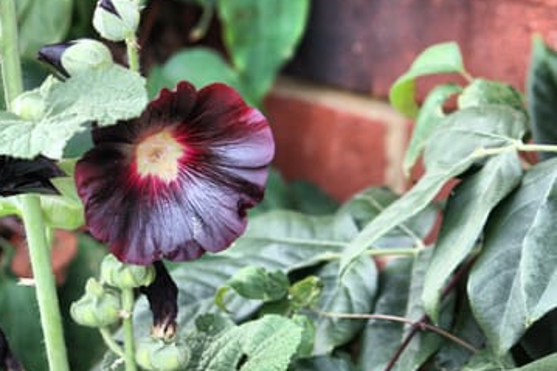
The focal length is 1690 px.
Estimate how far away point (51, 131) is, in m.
0.65
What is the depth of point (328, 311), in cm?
90.4
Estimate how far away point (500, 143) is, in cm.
84.5
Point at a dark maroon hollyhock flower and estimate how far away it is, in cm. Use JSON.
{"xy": [176, 176], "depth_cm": 71.3}
